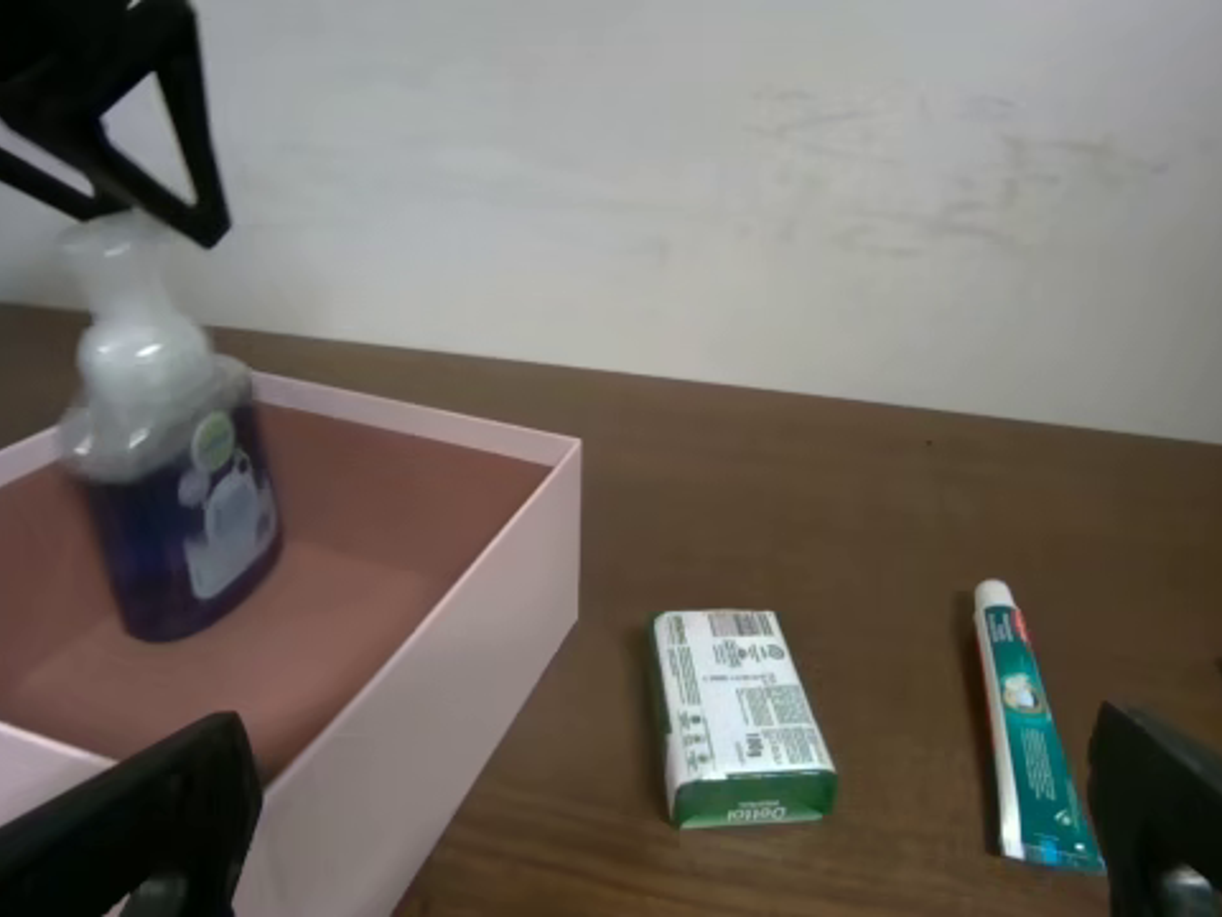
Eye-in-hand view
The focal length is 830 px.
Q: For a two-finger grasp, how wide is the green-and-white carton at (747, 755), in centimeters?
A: 5.4 centimeters.
